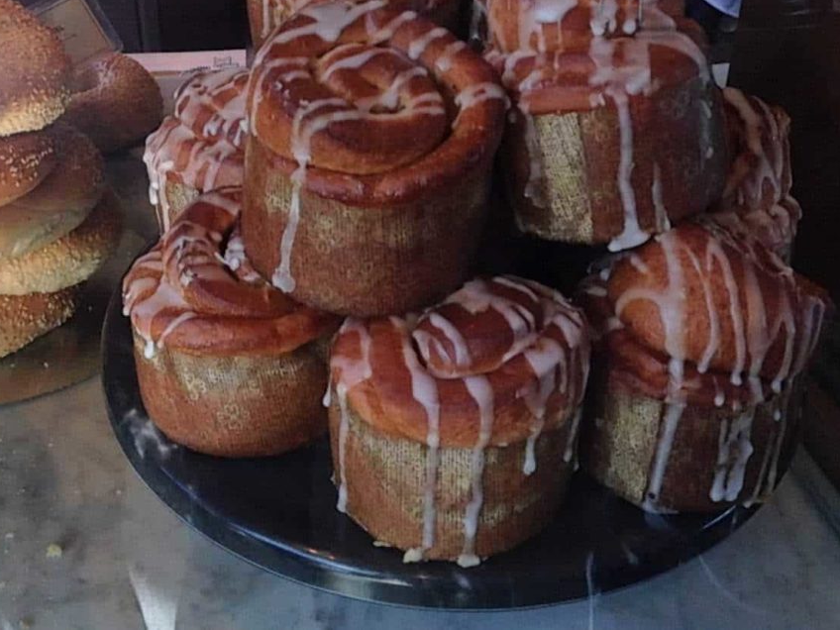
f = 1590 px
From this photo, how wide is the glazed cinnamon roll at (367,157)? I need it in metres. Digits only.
0.092
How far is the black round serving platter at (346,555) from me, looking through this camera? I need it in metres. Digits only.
0.595
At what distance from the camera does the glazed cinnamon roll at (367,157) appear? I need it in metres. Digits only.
0.571
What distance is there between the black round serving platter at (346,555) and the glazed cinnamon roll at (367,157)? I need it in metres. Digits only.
0.150
